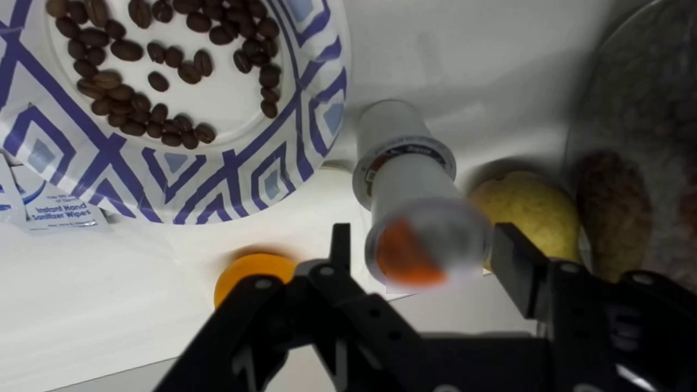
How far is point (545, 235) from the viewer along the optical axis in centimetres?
21.3

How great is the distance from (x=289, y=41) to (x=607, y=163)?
6.41 inches

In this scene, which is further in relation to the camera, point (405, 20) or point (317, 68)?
point (405, 20)

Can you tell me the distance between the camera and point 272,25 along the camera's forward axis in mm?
175

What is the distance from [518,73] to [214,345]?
7.62 inches

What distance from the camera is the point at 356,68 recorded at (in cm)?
19.9

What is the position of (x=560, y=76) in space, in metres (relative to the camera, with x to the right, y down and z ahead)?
(0.111, -0.065, 0.212)

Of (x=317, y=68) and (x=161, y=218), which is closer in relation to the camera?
(x=317, y=68)

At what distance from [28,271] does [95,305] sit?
0.050 metres

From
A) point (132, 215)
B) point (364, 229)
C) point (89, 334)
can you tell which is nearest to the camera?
point (132, 215)

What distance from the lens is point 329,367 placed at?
0.115 metres

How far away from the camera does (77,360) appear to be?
0.350 metres

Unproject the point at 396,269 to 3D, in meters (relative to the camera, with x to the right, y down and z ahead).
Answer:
(0.018, 0.028, 0.158)

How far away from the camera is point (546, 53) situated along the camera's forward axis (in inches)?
7.98

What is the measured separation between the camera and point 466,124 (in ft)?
0.743

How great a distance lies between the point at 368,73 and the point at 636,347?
6.09 inches

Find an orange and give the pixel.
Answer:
(250,271)

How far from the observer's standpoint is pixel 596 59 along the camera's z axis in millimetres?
204
